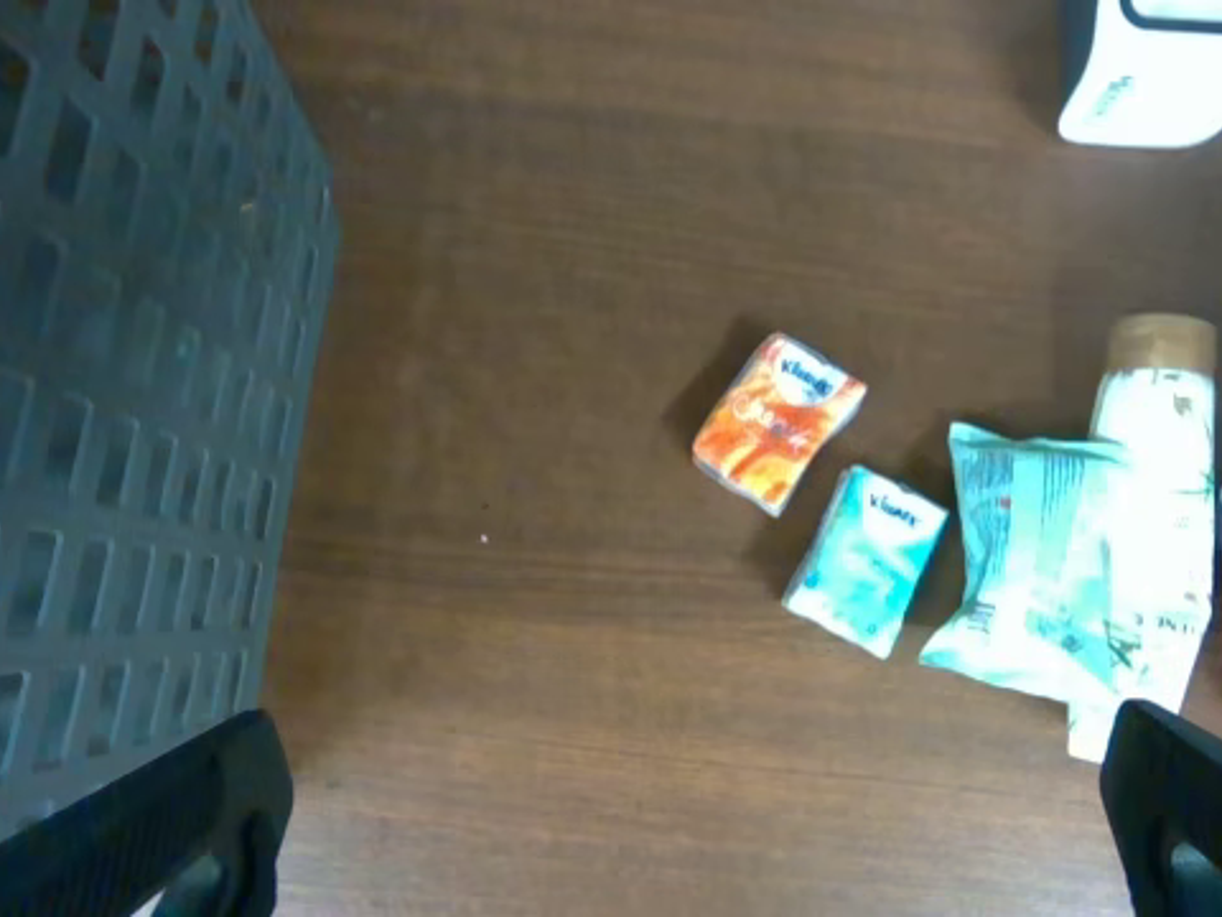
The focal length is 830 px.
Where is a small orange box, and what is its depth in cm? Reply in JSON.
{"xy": [787, 406], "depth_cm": 39.6}
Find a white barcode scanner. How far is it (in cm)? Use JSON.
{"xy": [1167, 59], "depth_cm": 40.2}
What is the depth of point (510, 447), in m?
0.414
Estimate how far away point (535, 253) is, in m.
0.435
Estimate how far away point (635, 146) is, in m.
0.449
